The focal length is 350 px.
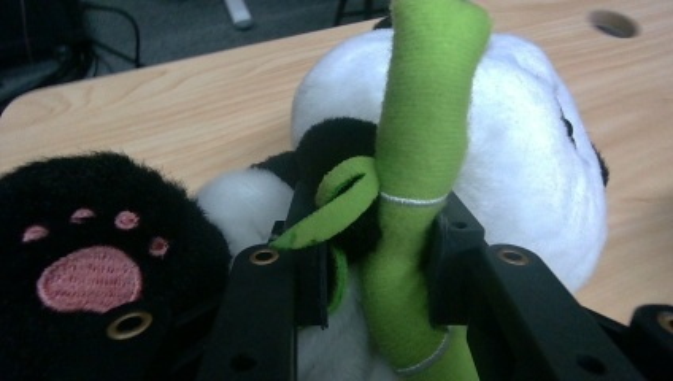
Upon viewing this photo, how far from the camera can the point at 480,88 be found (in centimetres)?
9.4

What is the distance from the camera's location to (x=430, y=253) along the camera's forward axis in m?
0.081

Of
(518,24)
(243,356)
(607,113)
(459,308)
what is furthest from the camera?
(518,24)

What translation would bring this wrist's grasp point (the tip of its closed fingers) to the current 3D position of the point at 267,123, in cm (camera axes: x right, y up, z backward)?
(-6.2, 5.9, -14.9)

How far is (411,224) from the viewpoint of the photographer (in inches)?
3.08

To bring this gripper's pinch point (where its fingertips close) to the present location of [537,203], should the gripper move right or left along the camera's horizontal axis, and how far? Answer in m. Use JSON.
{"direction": "right", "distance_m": 0.047}

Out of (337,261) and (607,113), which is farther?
(607,113)

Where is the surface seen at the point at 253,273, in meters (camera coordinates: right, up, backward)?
(-0.016, -0.016, -0.068)

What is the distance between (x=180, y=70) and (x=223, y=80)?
0.040 m

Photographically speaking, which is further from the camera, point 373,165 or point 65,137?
point 65,137

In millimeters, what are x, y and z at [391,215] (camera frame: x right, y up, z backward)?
(12, -6, -78)

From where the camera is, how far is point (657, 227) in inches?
8.98

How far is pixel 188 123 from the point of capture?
0.260 meters

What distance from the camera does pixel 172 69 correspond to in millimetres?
290

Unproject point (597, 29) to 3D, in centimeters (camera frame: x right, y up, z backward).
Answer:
(26.7, 16.5, -34.9)

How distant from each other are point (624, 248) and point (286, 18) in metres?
1.420

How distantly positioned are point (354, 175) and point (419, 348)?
1.76 inches

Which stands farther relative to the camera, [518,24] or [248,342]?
[518,24]

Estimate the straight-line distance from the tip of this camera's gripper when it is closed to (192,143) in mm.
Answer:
182

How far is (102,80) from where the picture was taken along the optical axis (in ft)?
0.919

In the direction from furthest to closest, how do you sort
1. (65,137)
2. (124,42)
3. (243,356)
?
(124,42) > (65,137) > (243,356)

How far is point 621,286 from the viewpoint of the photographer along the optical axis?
206 mm

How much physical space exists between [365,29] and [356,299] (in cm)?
30.3

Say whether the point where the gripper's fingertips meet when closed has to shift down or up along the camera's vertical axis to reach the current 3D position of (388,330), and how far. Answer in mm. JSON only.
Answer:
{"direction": "down", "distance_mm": 27}

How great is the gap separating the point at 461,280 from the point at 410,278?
0.012m

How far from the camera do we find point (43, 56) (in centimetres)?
106.7

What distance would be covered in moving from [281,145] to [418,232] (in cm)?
18.7
